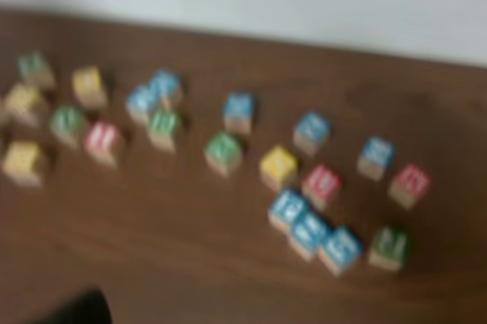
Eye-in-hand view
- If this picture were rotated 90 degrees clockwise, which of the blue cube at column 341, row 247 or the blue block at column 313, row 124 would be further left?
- The blue cube
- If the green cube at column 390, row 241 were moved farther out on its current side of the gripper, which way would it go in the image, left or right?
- Right
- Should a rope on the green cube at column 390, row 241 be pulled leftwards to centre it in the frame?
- Yes
